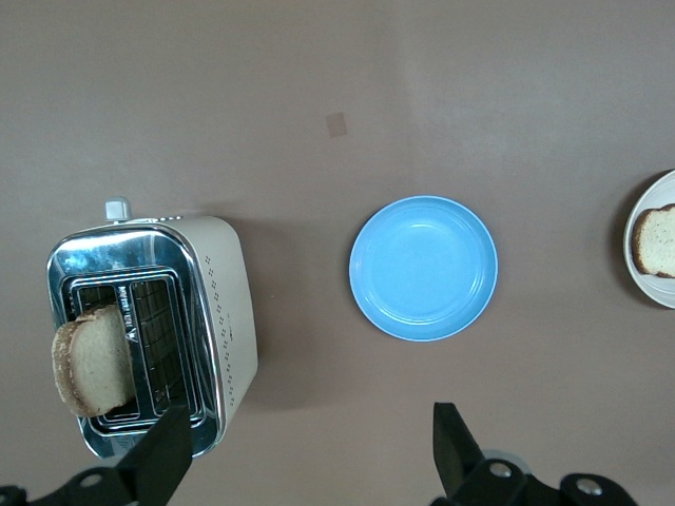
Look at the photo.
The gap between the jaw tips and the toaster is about 0.274 meters.
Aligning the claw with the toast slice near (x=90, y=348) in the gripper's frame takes 0.223 meters left and 0.041 meters down.
